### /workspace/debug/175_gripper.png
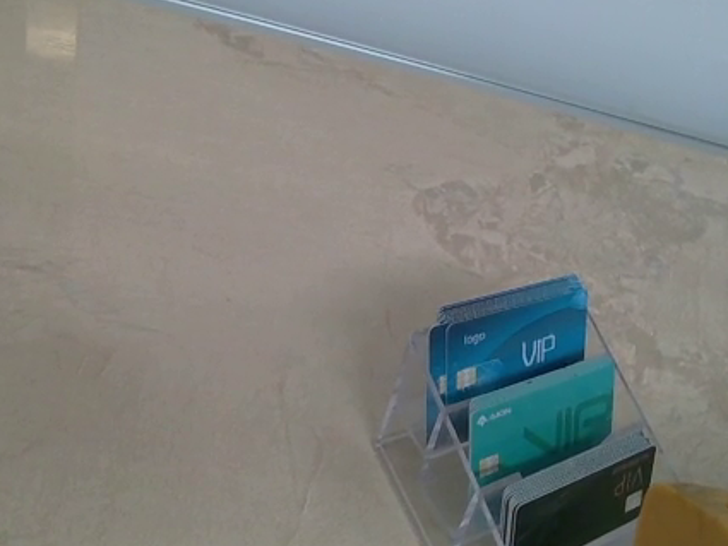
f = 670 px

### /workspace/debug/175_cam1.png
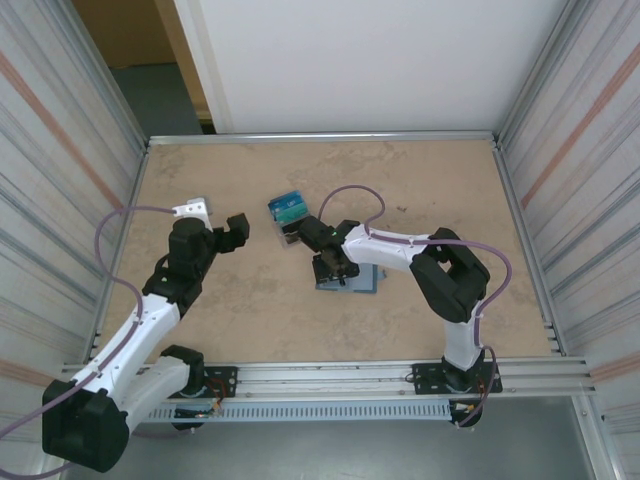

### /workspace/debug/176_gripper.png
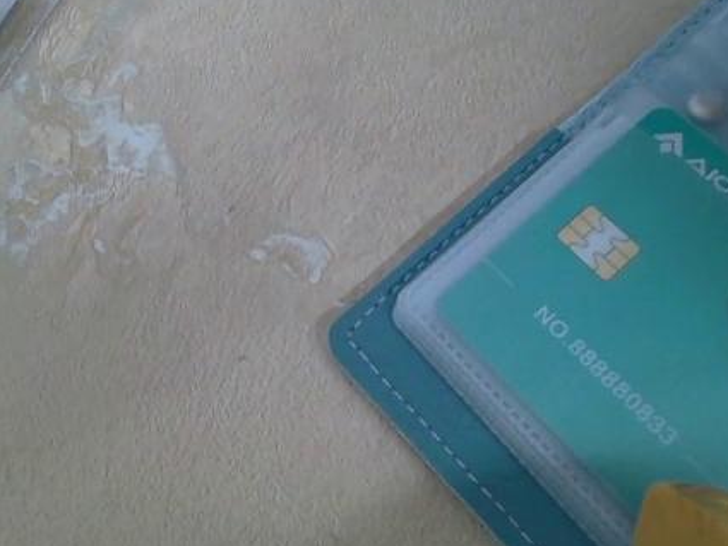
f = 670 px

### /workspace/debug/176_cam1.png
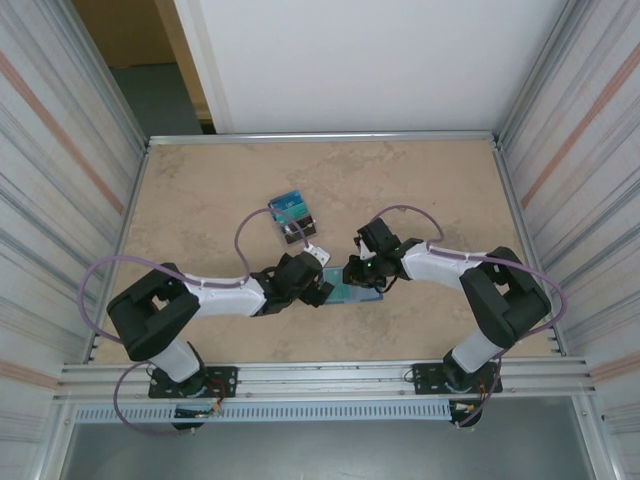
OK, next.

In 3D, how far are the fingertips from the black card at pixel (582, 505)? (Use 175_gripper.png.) 8.9 in
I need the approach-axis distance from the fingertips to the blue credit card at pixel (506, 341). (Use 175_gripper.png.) 7.1 in
